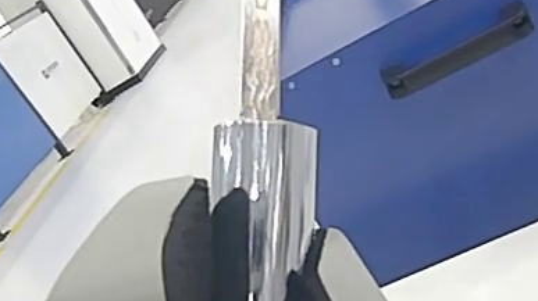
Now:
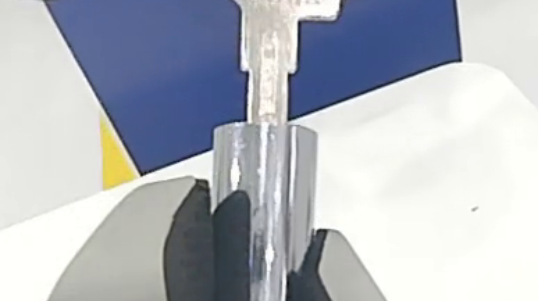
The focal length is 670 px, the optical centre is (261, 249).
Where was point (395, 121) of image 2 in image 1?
out of view
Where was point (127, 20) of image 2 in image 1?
[343, 142]
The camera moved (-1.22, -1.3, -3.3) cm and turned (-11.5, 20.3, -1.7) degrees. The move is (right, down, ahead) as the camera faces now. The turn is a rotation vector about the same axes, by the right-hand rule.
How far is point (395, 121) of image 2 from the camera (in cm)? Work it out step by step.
Match in image 1: out of view, so can't triangulate
Depth ~ 64.4 cm
